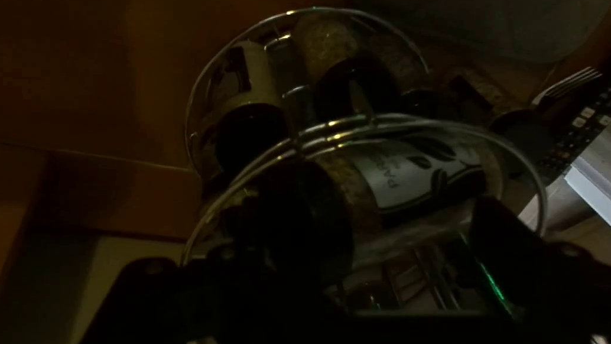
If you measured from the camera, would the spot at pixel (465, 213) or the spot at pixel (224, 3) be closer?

Of the spot at pixel (224, 3) and the spot at pixel (465, 213), the one nearer the lens is the spot at pixel (465, 213).

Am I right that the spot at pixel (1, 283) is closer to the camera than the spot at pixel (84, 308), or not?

Yes.

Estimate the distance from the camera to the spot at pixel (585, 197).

The camera is separated from the spot at pixel (585, 197) by 1535mm.

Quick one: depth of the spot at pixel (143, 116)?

From the viewpoint of this photo, the spot at pixel (143, 116) is 320mm away.

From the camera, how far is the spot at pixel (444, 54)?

Along the camera's viewing axis, the spot at pixel (444, 54) is 333mm out.

